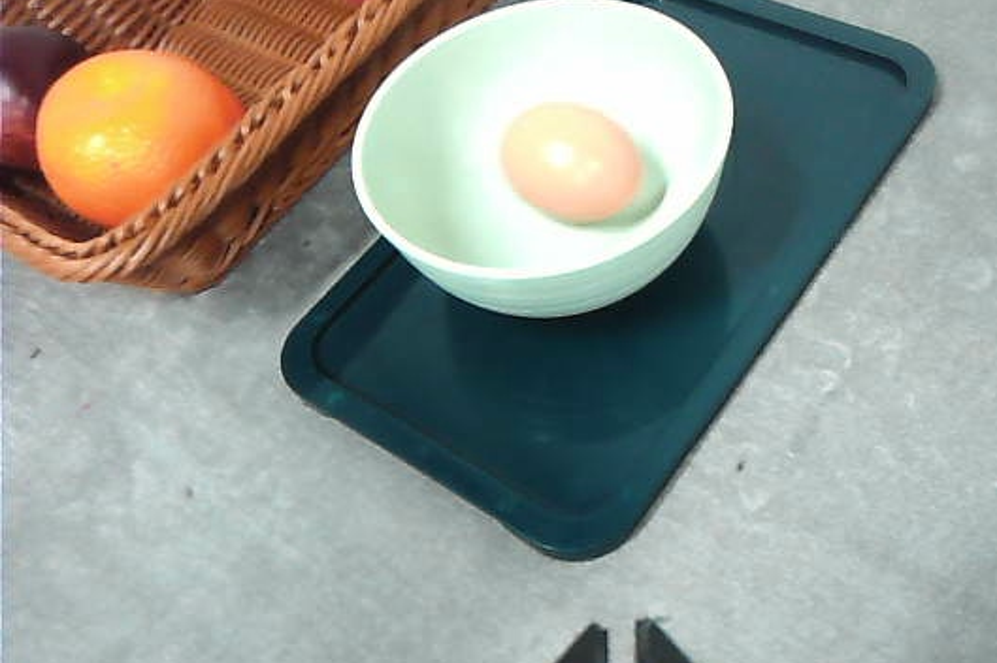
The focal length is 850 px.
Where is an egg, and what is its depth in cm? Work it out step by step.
Pixel: (572, 161)
Edges: (508, 130), (638, 195)
Apparent span = sqrt((638 - 508)^2 + (195 - 130)^2) = 145 px
Physical span: about 5.6 cm
Depth = focal length * physical span / apparent span = 850 * 5.6 / 145 = 32.8 cm
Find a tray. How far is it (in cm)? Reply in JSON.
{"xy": [558, 424], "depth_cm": 31.1}
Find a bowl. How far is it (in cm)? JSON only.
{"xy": [428, 179], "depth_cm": 33.3}
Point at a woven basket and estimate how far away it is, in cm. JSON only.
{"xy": [191, 236], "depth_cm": 32.5}
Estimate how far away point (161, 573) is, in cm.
30.8
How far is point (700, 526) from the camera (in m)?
0.29
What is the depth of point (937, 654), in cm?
26.3
